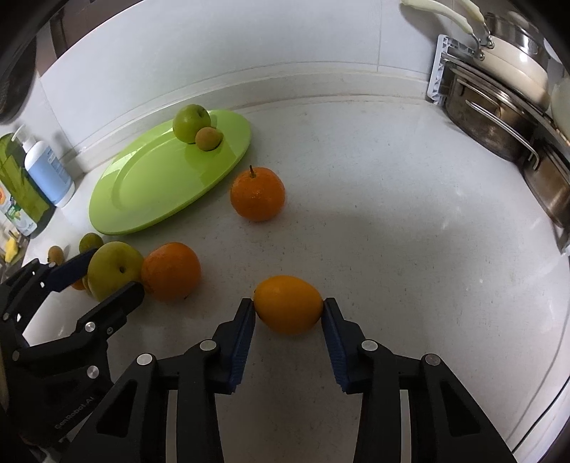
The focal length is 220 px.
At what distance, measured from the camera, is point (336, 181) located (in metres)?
0.192

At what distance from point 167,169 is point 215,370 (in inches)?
9.12

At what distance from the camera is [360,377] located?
62mm

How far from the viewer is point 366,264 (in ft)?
0.481

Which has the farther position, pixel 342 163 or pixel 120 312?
pixel 342 163

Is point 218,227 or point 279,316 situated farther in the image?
point 218,227

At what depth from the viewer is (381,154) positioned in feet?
0.701

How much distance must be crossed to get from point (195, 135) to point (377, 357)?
271mm

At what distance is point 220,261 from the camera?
15.6 cm

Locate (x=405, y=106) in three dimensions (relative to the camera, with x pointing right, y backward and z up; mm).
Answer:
(212, -296, 251)

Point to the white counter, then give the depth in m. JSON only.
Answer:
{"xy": [392, 232], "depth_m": 0.159}

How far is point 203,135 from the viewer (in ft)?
0.685

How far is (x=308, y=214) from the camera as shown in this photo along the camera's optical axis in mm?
172

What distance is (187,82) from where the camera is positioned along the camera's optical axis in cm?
24.5

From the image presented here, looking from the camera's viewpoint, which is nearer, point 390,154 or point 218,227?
point 218,227

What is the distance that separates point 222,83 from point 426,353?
1.322 feet

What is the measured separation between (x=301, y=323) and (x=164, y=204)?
0.155 m

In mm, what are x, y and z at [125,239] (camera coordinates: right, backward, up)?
(-161, -174, 5)

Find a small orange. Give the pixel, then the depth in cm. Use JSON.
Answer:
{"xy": [289, 305], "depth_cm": 10.5}
